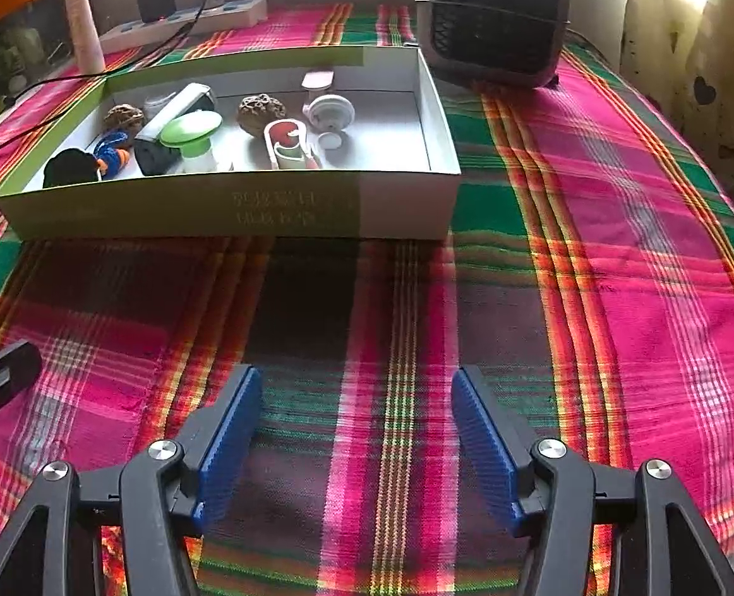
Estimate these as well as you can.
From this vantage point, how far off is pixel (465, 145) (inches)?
It's roughly 8.4 in from the lens.
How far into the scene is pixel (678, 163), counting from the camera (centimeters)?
Somewhere near 22.7 cm.
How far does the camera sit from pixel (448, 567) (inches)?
Around 3.7 in.
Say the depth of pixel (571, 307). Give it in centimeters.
I'd say 14.6 cm.
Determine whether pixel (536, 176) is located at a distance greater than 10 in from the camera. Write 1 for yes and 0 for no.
0
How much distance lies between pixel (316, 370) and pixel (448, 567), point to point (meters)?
The distance is about 0.079 m.
